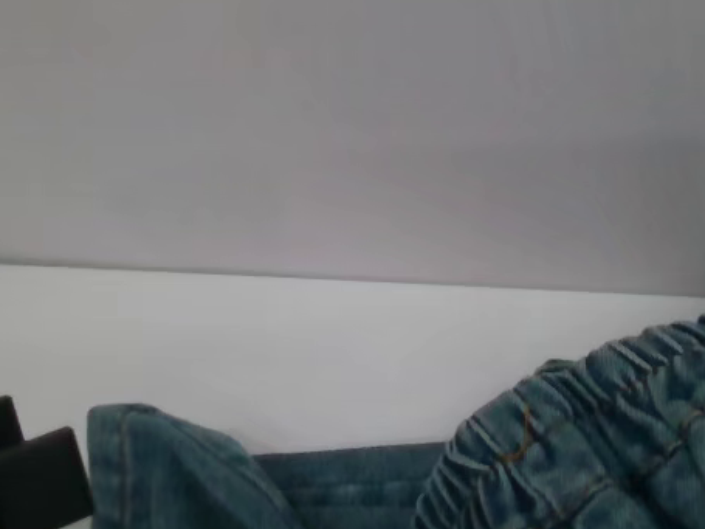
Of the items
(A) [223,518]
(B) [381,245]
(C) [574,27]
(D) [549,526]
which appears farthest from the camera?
(B) [381,245]

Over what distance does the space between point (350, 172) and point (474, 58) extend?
8.1 cm

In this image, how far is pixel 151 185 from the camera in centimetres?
40.7

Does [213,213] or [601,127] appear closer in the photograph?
[601,127]

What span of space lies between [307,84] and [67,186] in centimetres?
16.5

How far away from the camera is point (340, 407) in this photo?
0.35 meters

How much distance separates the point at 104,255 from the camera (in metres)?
0.47

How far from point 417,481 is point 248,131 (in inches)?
5.54

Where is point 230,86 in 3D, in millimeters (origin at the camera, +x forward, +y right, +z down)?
(335, -43, -63)

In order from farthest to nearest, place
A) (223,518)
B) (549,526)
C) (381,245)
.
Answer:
(381,245), (223,518), (549,526)

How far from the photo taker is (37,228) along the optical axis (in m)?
0.48

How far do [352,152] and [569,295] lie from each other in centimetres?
9.8

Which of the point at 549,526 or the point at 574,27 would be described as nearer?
the point at 549,526

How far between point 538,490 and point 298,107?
16.5 centimetres

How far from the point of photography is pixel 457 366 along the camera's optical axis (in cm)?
34.6

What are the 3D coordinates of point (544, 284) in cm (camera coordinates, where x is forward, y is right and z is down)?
(35.2, 7.3, 0.8)

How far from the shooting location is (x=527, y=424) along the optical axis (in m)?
0.24

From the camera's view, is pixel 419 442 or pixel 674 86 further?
pixel 419 442

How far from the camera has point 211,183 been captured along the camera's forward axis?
0.39m

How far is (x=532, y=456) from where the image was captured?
9.14 inches

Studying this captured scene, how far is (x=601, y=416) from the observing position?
24.1 centimetres

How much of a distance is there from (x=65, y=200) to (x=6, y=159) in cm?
3.1

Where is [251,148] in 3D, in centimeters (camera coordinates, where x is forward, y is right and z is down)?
(35.8, -3.8, -4.4)
